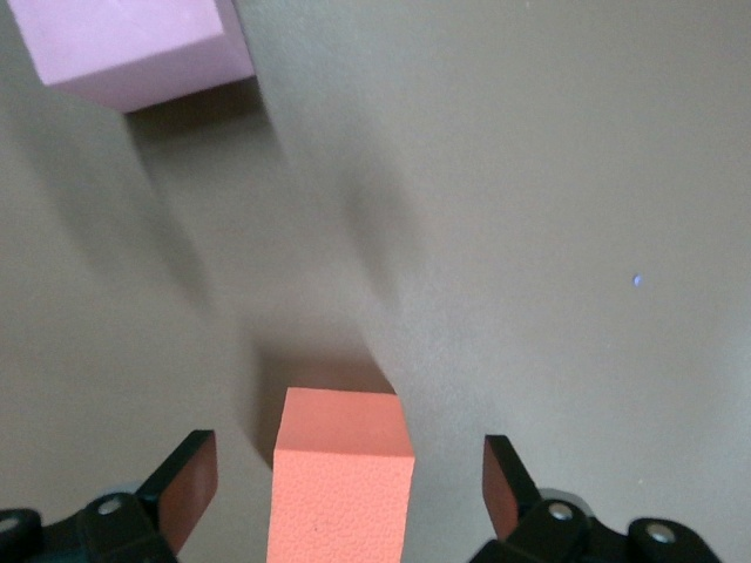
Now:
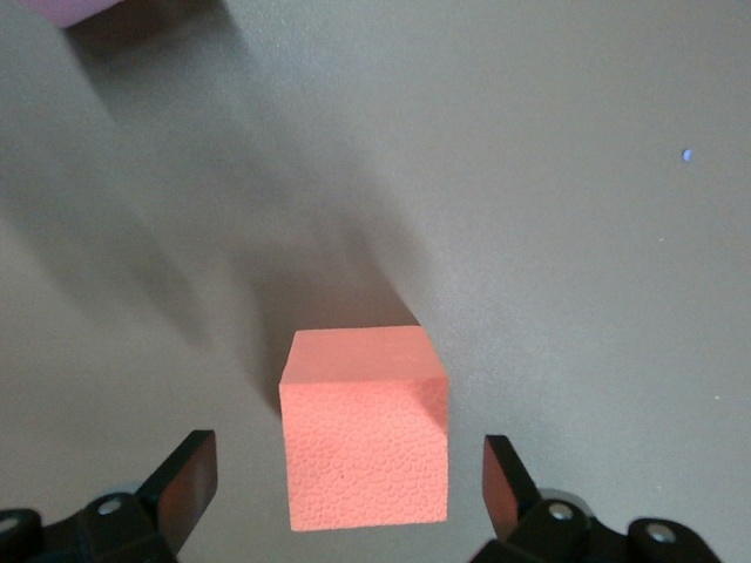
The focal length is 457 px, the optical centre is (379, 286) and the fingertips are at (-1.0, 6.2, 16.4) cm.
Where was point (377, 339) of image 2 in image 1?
[358, 408]
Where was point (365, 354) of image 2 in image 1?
[347, 423]
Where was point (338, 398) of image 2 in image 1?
[322, 465]
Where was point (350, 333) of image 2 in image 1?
[335, 396]
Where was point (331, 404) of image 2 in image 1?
[315, 469]
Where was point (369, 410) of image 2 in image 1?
[346, 478]
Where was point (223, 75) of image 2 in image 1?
[255, 167]
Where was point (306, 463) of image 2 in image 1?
[287, 515]
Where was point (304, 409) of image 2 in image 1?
[292, 472]
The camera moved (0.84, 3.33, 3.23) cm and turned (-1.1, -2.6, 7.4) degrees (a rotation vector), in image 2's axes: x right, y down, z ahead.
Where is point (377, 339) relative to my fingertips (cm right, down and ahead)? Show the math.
Match in image 1: (358, 408)
Lens distortion: small
Without the rotation = (358, 408) rotated by (1.1, 2.6, -7.4) degrees = (394, 399)
Parallax in y = 399 − 339 = 60 px
Pixels from centre = 399 − 286 = 113 px
Depth = (focal length × move down − pixels from centre × move ahead) ÷ parallax = (457 × 3.33 − 113 × 3.23) ÷ 60 = (1521.81 − 364.99) ÷ 60 = 1156.82 ÷ 60 = 19.3 cm
Right of the camera = (x − centre x) × depth ÷ focal length = (377 − 379) × 19.3 ÷ 457 = -0.1 cm
Down from the camera = (y − centre y) × depth ÷ focal length = (339 − 286) × 19.3 ÷ 457 = 2.2 cm
Offset = (right, down, depth) − fingertips = (-0.1, 2.2, 19.3) − (-1.0, 6.2, 16.4) = (0.9, -4.0, 2.9) cm
Would closing now pinch that exact spot? no
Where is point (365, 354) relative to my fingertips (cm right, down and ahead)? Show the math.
Match in image 1: (347, 423)
Lens distortion: small
Without the rotation = (347, 423) rotated by (1.1, 2.6, -7.4) degrees = (385, 415)
Parallax in y = 415 − 354 = 61 px
Pixels from centre = 415 − 286 = 129 px
Depth = (focal length × move down − pixels from centre × move ahead) ÷ parallax = (457 × 3.33 − 129 × 3.23) ÷ 61 = (1521.81 − 416.67) ÷ 61 = 1105.14 ÷ 61 = 18.1 cm
Right of the camera = (x − centre x) × depth ÷ focal length = (365 − 379) × 18.1 ÷ 457 = -0.6 cm
Down from the camera = (y − centre y) × depth ÷ focal length = (354 − 286) × 18.1 ÷ 457 = 2.7 cm
Offset = (right, down, depth) − fingertips = (-0.6, 2.7, 18.1) − (-1.0, 6.2, 16.4) = (0.4, -3.5, 1.7) cm
Would closing now pinch that exact spot? no
